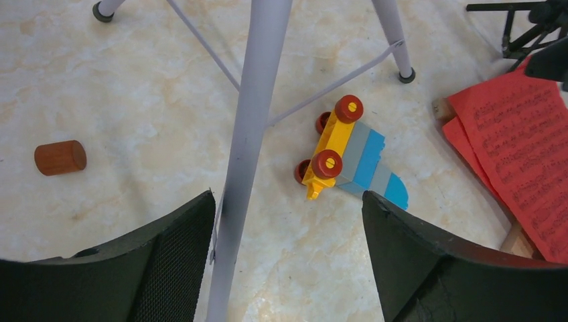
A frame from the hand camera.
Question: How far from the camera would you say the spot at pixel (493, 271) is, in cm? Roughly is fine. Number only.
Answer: 5

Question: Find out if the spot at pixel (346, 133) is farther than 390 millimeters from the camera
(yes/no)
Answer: No

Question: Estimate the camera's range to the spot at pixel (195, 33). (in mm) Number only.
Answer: 343

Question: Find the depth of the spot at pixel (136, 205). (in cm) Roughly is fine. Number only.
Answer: 28

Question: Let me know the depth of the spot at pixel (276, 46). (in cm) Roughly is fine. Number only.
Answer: 10

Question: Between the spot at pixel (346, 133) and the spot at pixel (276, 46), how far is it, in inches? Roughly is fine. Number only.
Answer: 8

